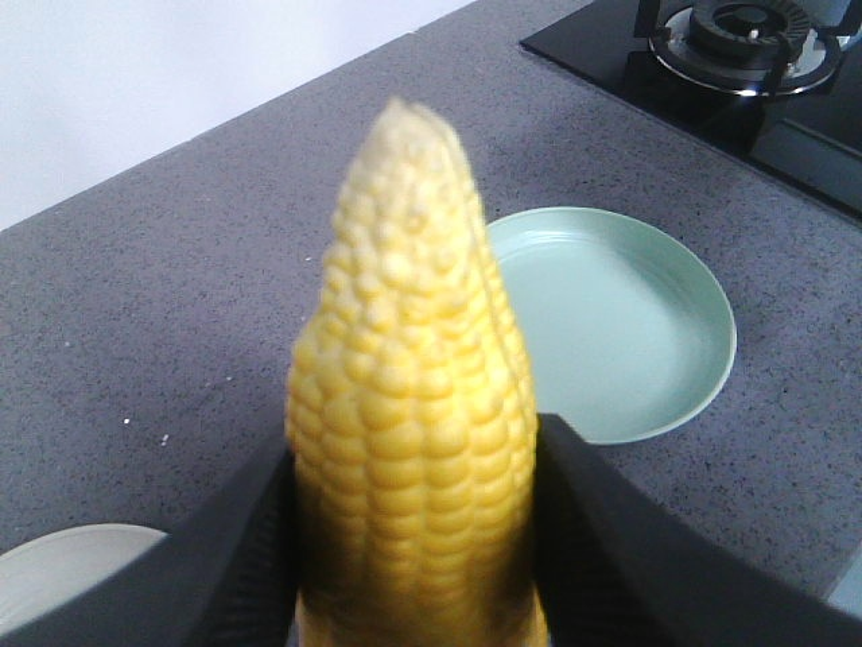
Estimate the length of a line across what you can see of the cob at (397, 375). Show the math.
True span ≈ 3.6 cm
Endpoints: (286, 381), (530, 370)
Span in pixels = √((530 − 286)² + (381 − 370)²) = 244 px
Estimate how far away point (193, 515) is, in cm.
8.6
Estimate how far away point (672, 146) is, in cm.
58.9
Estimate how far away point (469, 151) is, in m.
0.595
